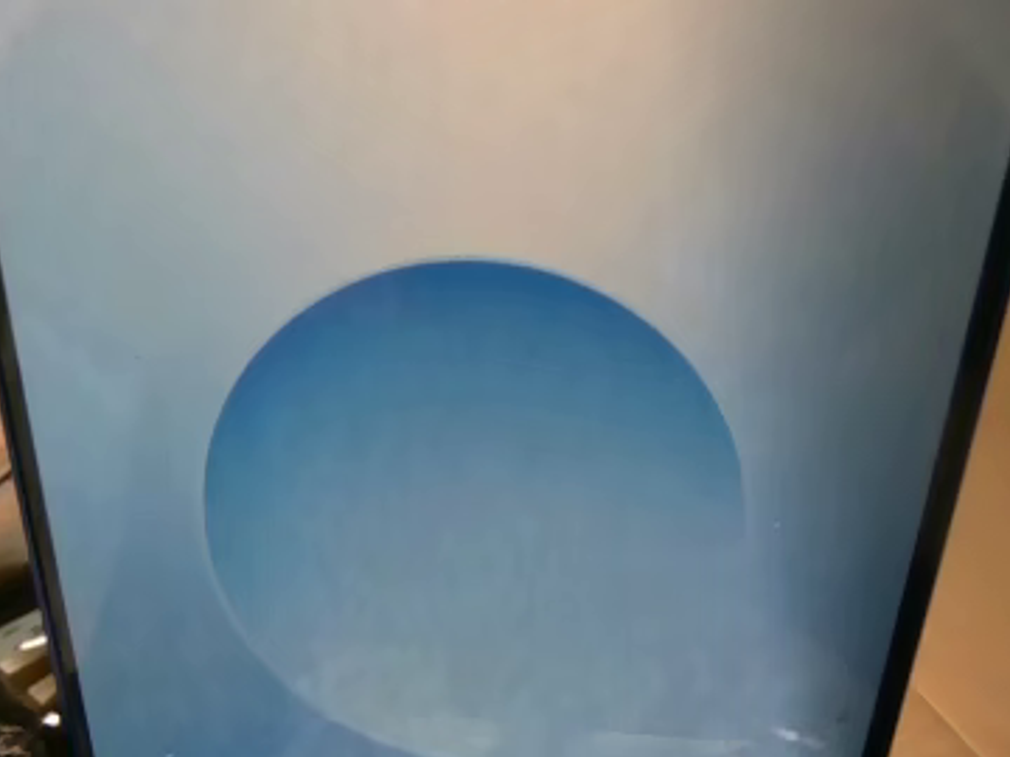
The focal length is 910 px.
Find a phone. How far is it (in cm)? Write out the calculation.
Location: (492, 290)
Endpoints: (26, 504), (949, 504)
Apparent size = 949 - 26 = 923 px
True size ~ 7.6 cm
Distance from the camera = focal length * true size / apparent size = 910 * 7.6 / 923 = 7.5 cm
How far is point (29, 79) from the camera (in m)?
0.064
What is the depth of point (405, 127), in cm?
6.5
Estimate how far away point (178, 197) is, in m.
0.067
